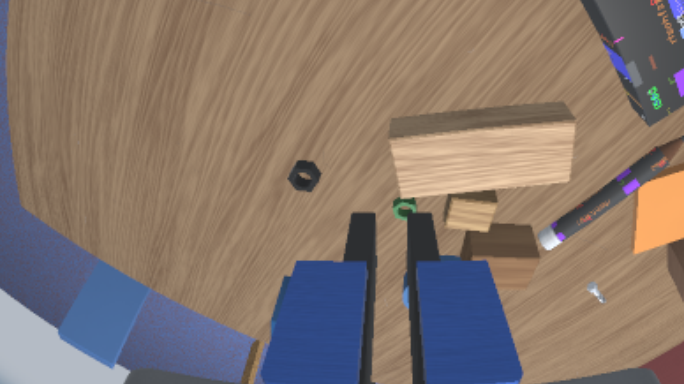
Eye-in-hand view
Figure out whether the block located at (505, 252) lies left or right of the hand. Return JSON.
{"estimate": "right"}
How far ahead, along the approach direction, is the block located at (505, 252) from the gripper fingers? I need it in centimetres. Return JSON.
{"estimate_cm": 10.0}
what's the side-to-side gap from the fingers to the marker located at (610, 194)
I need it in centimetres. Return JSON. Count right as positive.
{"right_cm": 15.7}
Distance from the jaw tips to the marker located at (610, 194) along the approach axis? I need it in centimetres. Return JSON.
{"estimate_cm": 10.3}
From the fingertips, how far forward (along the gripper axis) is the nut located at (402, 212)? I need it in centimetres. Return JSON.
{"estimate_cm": 12.9}
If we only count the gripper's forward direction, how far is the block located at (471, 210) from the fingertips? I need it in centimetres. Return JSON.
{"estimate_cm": 10.8}
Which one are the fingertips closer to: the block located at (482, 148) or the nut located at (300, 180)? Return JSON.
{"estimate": "block"}
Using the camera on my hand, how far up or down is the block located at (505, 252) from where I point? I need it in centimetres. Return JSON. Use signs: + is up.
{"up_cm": -8.0}
